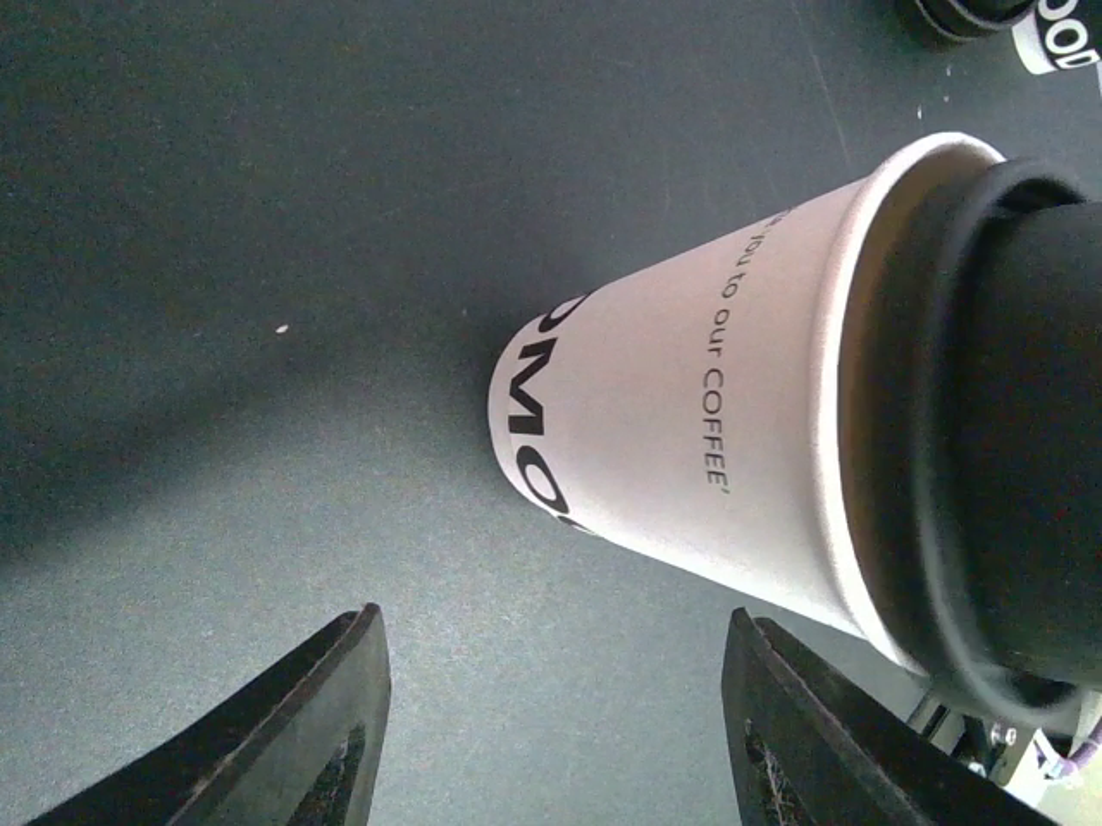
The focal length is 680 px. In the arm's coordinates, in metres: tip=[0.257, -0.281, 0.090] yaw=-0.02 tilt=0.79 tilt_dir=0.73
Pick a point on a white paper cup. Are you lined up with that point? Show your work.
White paper cup: at (663, 408)
Where the gripper would land if it went straight down: (356, 568)
Gap right in the picture: about 0.025 m
Gap up in the picture: about 0.036 m
Picture right, in the arm's axes = (cos(yaw), sin(yaw)) = (cos(-0.02), sin(-0.02)) = (1.000, -0.020)
Picture up, in the arm's axes = (-sin(yaw), cos(yaw)) = (0.020, 1.000)
Move = gap right * picture right + gap up * picture up = 0.025 * (1.000, -0.020) + 0.036 * (0.020, 1.000) = (0.026, 0.035) m
Target = tip + move = (0.257, -0.281) + (0.026, 0.035) = (0.283, -0.246) m
Distance to move = sqrt(0.026^2 + 0.035^2) = 0.044 m
Lined up (within 0.02 m)? 0.044 >= 0.02, so no
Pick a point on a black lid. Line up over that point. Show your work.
Black lid: at (985, 345)
Where the gripper would land if it went straight down: (356, 568)
Gap right in the picture: about 0.036 m
Gap up in the picture: about 0.042 m
Picture right, in the arm's axes = (cos(yaw), sin(yaw)) = (cos(-0.02), sin(-0.02)) = (1.000, -0.020)
Picture up, in the arm's axes = (-sin(yaw), cos(yaw)) = (0.020, 1.000)
Move = gap right * picture right + gap up * picture up = 0.036 * (1.000, -0.020) + 0.042 * (0.020, 1.000) = (0.037, 0.041) m
Target = tip + move = (0.257, -0.281) + (0.037, 0.041) = (0.294, -0.240) m
Distance to move = sqrt(0.037^2 + 0.041^2) = 0.055 m
Lined up before moving (within 0.02 m)? 0.055 >= 0.02, so no
